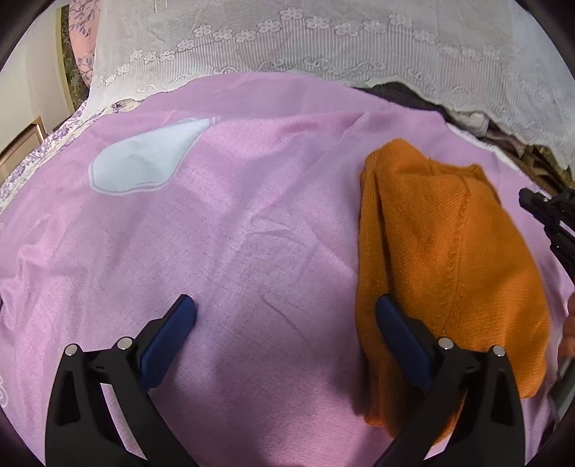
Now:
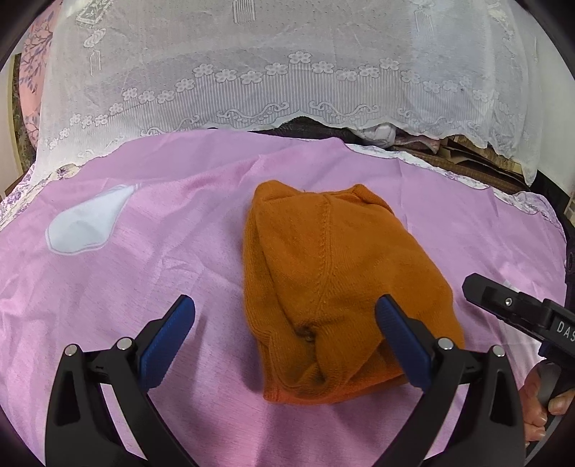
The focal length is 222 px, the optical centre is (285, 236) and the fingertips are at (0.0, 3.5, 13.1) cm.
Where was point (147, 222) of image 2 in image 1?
[226, 163]
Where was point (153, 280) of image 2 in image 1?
[234, 245]
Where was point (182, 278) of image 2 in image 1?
[285, 251]
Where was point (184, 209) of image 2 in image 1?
[278, 154]
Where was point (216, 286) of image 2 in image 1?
[332, 270]
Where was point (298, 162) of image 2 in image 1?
[400, 129]
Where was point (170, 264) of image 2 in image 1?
[264, 227]
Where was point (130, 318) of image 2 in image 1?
[195, 294]
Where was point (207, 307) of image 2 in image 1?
[319, 297]
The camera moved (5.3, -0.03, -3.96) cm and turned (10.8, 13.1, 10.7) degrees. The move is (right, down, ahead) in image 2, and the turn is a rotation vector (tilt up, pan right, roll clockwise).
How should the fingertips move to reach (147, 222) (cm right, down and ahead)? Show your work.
In image 1: (226, 163)
Lens distortion: too large to triangulate
Depth by eye ≈ 20.1 cm
Right of the camera ≈ -14.6 cm
Down from the camera ≈ -1.4 cm
Offset = (right, down, depth) - fingertips = (-14.6, -1.4, 20.1) - (0.0, 3.5, 13.1) = (-14.6, -4.9, 7.0) cm
Would the fingertips close on that exact spot? no
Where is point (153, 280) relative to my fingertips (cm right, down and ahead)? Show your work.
In image 1: (234, 245)
Lens distortion: too large to triangulate
Depth by eye ≈ 15.1 cm
Right of the camera ≈ -10.5 cm
Down from the camera ≈ 3.5 cm
Offset = (right, down, depth) - fingertips = (-10.5, 3.5, 15.1) - (0.0, 3.5, 13.1) = (-10.5, 0.0, 2.0) cm
Would the fingertips close on that exact spot? no
